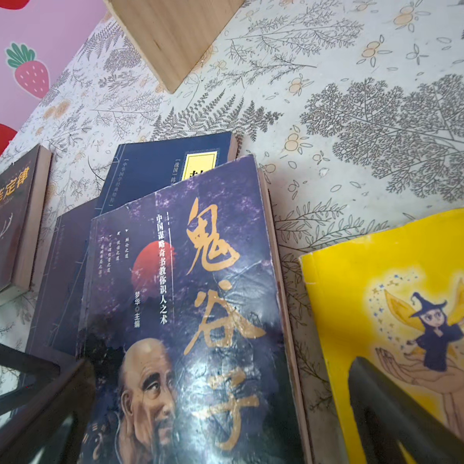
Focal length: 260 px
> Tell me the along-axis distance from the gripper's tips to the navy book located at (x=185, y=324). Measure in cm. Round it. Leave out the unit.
5
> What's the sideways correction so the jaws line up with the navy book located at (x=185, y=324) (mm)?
20 to the left
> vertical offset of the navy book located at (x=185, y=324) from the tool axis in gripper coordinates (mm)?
30 down
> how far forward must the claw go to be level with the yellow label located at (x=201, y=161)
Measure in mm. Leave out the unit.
157
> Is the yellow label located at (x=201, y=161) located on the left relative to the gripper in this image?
Yep
